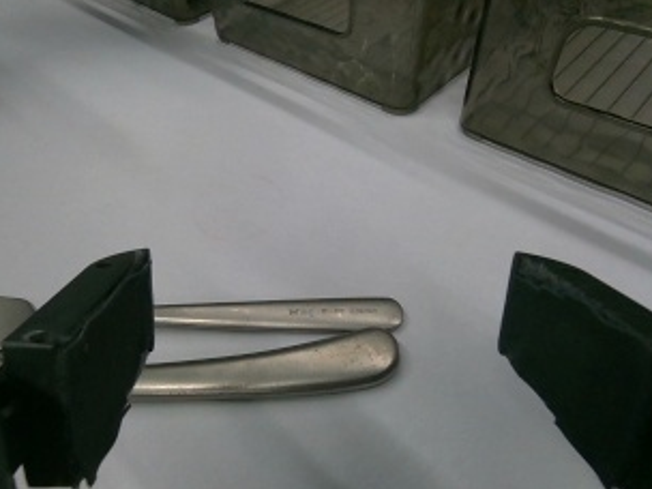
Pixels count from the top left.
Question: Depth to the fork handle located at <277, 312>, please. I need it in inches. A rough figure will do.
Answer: 6 in.

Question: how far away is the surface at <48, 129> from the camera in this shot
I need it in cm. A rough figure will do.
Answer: The depth is 24 cm.

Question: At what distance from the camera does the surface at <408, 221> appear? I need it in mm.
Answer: I'd say 188 mm.

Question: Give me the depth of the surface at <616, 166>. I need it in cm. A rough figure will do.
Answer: Maybe 19 cm.

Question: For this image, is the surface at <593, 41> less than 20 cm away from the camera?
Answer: No

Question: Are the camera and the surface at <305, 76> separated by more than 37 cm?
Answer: No

